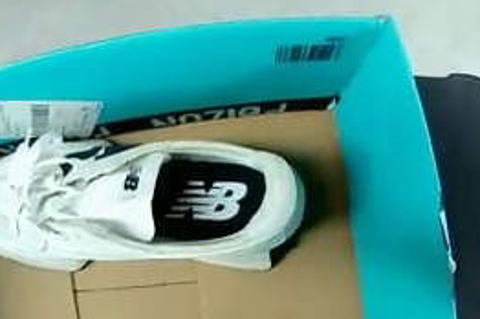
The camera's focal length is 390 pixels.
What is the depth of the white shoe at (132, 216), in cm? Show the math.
True size ≈ 7.0 cm
Endpoints: (131, 258), (136, 147)
Apparent size = √((136 - 131)² + (258 - 147)²) = 111 px
Distance = focal length · true size / apparent size = 390 · 7.0 / 111 = 24.6 cm
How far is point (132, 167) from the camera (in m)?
0.235
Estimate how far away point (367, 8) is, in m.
1.187
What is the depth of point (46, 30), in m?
1.175
